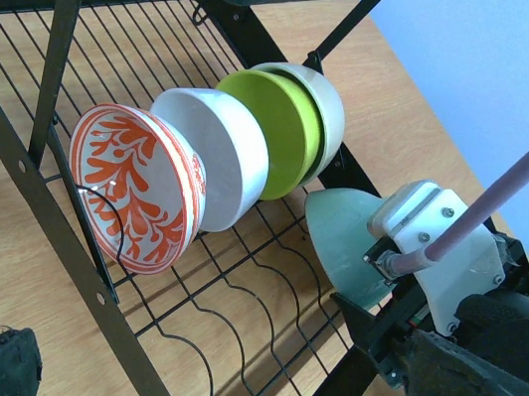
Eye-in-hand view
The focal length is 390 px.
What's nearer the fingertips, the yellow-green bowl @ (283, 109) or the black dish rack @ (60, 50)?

black dish rack

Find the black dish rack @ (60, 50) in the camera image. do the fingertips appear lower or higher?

Lower

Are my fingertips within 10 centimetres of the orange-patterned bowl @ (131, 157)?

No

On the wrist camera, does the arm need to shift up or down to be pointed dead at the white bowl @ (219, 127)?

up

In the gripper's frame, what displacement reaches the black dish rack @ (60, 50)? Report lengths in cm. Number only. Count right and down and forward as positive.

[-6.7, -6.4, 10.2]

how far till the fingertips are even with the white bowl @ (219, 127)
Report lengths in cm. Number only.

18.6

